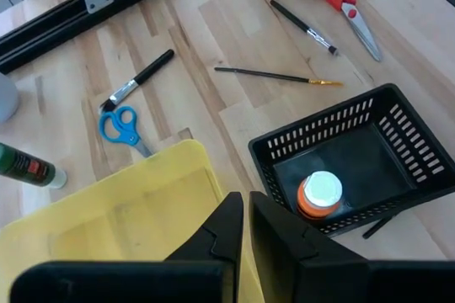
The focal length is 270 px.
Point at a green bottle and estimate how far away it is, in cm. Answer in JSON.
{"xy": [21, 165], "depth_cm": 31.5}
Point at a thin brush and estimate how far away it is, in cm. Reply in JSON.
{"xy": [276, 76], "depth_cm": 35.6}
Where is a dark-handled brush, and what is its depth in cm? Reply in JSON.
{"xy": [138, 77], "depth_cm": 40.4}
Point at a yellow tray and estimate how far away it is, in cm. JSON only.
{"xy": [117, 220], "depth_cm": 34.2}
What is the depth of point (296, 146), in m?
0.302
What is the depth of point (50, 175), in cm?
35.3
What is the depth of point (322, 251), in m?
0.061
